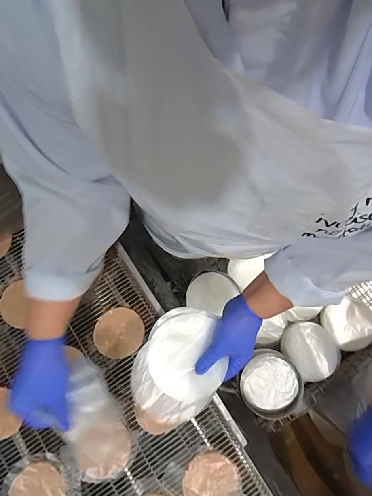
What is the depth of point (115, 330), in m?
0.541
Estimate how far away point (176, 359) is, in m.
0.457
